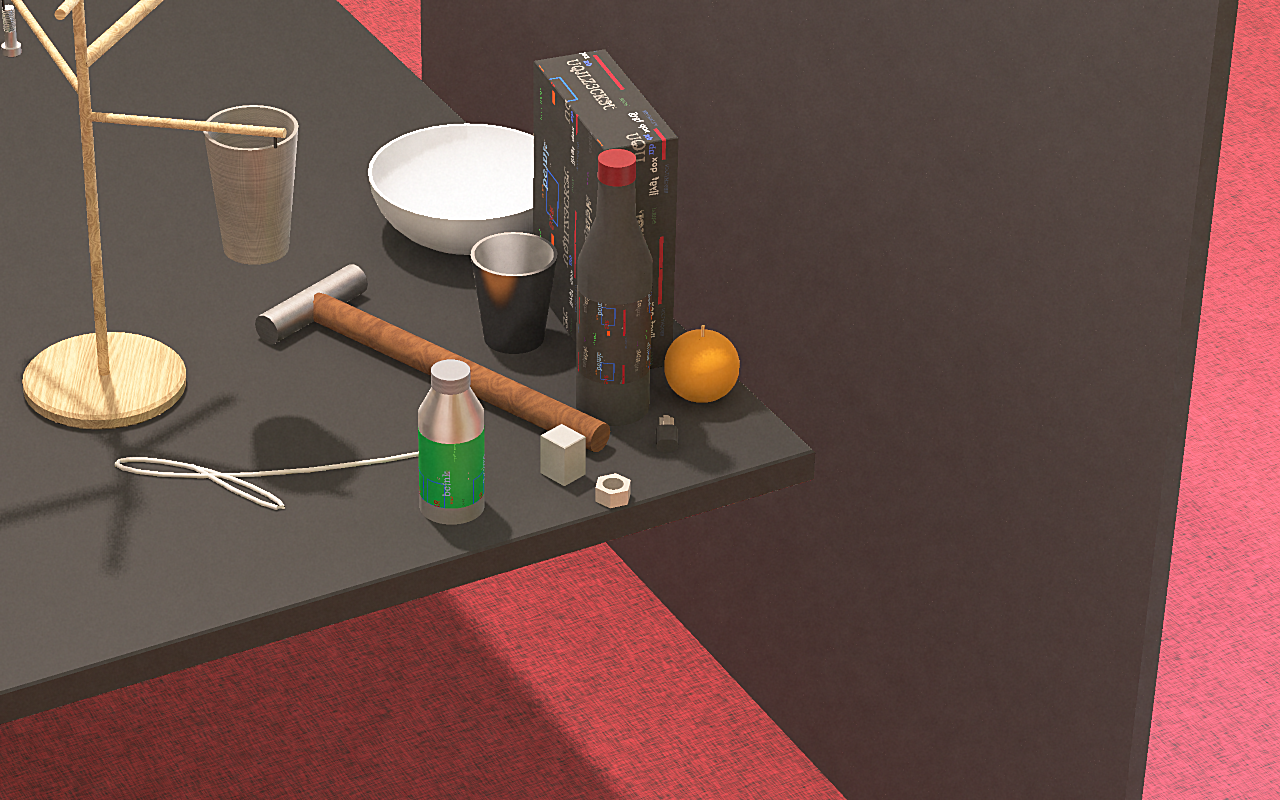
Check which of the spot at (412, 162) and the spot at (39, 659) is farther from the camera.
the spot at (412, 162)
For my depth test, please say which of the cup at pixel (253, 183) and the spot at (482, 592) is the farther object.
the spot at (482, 592)
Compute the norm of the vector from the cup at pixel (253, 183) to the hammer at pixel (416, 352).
roughly 25 centimetres
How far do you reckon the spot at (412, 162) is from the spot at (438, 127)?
roughly 4 centimetres
